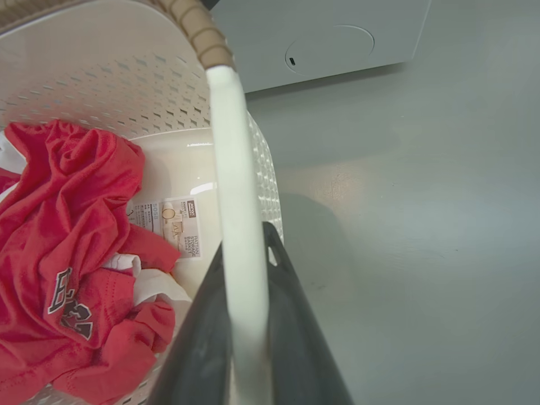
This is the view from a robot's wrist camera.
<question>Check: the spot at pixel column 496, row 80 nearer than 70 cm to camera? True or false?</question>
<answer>True</answer>
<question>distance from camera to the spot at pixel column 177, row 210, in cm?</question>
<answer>24.7 cm</answer>
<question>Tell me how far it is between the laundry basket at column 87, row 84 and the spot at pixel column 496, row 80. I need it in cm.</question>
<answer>36.7 cm</answer>
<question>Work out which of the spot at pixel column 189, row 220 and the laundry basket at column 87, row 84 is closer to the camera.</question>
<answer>The laundry basket at column 87, row 84</answer>
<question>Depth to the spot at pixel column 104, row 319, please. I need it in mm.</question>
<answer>174 mm</answer>
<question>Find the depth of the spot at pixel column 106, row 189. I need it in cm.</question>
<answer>20.9 cm</answer>
